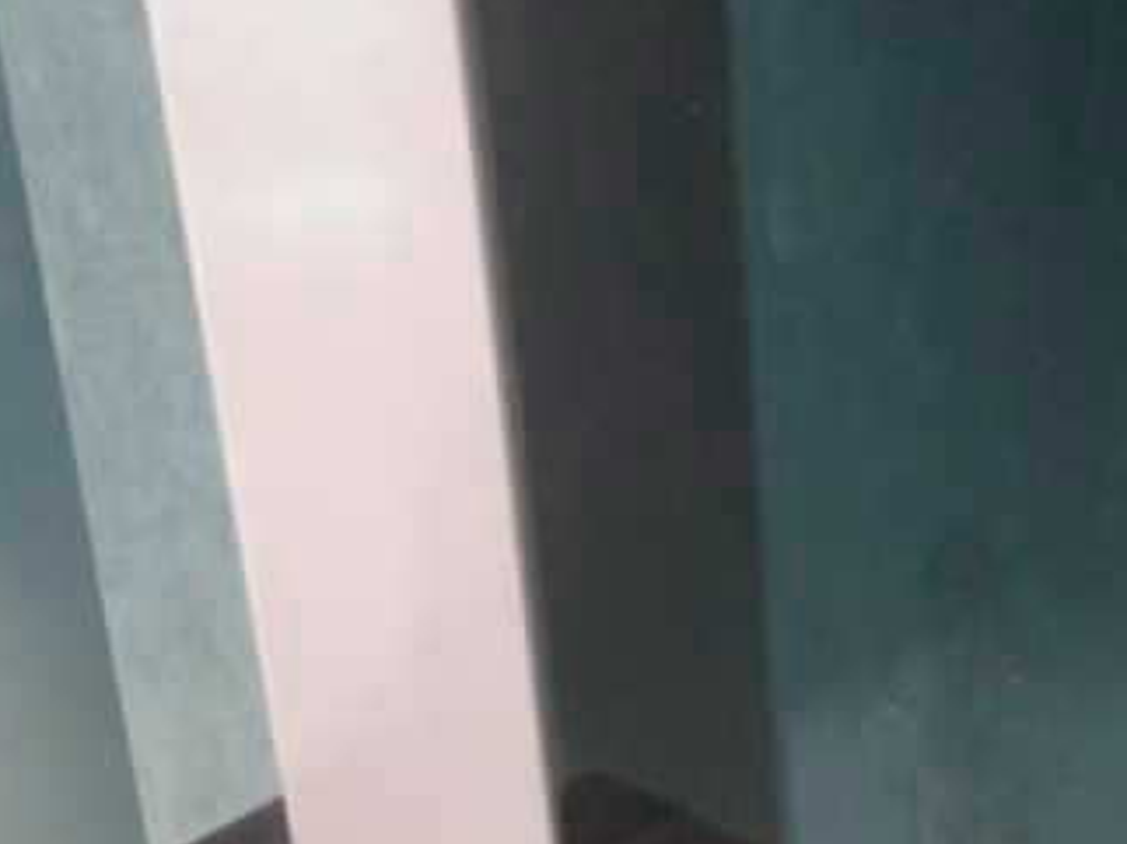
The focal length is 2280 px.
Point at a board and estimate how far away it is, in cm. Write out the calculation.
Pixel: (348, 397)
Opposite edges: (268, 710), (534, 666)
Size in pixels = √((534 − 268)² + (710 − 666)²) = 270 px
Real size ≈ 1.4 cm
Distance = focal length × real size ÷ size in pixels = 2280 × 1.4 ÷ 270 = 11.8 cm
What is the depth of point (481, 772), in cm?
12.1
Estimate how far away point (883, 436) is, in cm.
14.3
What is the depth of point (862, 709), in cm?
15.2
